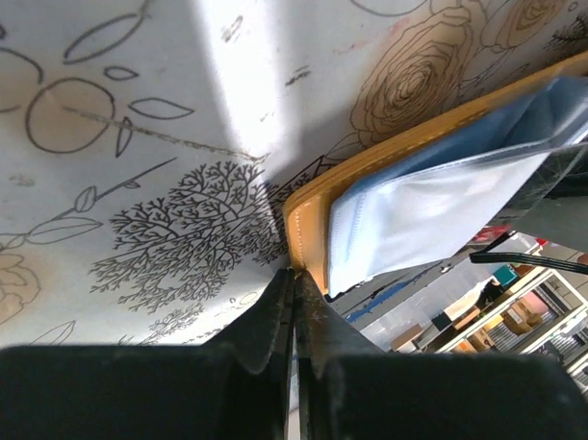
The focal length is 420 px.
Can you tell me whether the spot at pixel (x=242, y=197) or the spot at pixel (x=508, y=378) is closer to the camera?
The spot at pixel (x=508, y=378)
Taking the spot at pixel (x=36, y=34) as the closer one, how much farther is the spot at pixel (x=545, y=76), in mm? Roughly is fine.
About 61mm
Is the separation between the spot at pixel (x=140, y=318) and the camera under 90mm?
No
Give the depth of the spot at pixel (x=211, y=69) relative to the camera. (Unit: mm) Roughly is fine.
About 65mm
